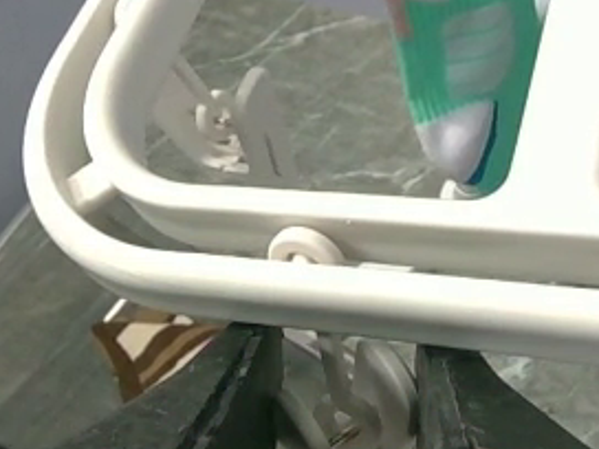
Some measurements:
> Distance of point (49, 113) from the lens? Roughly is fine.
Point (49, 113) is at a depth of 0.16 m.
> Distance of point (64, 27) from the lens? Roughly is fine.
Point (64, 27) is at a depth of 0.85 m.
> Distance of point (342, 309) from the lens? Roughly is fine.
Point (342, 309) is at a depth of 0.12 m.
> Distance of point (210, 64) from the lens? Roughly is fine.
Point (210, 64) is at a depth of 0.85 m.
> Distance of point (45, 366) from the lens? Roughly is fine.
Point (45, 366) is at a depth of 0.72 m.
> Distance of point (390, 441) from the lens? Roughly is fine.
Point (390, 441) is at a depth of 0.15 m.
